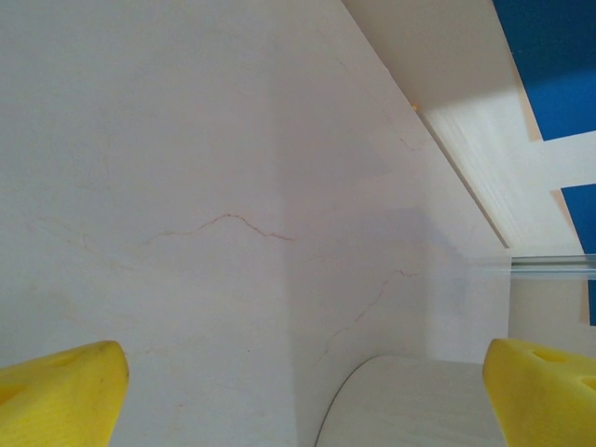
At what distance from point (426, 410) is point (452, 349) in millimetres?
273

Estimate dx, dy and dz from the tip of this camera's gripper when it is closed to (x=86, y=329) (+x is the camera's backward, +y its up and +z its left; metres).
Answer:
(-0.100, -0.022, 0.115)

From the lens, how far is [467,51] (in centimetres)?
44.2

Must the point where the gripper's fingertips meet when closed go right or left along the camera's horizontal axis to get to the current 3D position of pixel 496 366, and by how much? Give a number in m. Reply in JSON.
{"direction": "right", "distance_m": 0.047}

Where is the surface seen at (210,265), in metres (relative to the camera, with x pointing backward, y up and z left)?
(-0.254, -0.030, 0.061)

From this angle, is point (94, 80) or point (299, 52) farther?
point (299, 52)

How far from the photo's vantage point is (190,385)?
234mm

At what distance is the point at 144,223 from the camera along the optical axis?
0.731 feet

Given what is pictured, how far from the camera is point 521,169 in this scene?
1.935 ft

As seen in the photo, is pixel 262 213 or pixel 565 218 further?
pixel 565 218

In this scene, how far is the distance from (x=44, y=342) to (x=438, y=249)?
0.478 meters

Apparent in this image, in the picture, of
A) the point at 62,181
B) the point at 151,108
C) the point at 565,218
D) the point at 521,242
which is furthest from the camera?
the point at 521,242

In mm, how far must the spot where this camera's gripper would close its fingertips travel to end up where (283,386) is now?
219

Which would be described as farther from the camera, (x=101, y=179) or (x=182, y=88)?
(x=182, y=88)

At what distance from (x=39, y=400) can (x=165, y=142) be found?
196mm

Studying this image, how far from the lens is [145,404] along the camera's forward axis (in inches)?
8.35

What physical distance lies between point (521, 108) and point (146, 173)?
1.612 ft

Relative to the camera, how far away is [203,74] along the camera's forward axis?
0.264m

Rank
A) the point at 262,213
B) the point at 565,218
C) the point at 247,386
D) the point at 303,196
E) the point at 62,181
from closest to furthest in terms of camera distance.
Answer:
the point at 62,181 < the point at 247,386 < the point at 262,213 < the point at 303,196 < the point at 565,218

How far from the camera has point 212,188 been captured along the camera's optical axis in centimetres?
26.1

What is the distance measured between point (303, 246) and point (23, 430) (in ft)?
0.874

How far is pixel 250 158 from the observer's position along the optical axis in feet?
0.946

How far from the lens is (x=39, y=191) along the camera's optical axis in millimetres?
185

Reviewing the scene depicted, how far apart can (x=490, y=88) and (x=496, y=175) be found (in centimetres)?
19.3

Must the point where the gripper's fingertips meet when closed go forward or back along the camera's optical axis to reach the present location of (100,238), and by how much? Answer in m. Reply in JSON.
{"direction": "forward", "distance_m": 0.110}

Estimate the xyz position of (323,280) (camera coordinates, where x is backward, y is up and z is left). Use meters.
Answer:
(-0.339, -0.053, -0.023)

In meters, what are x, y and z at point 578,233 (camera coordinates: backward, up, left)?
(-0.697, -0.020, -0.539)
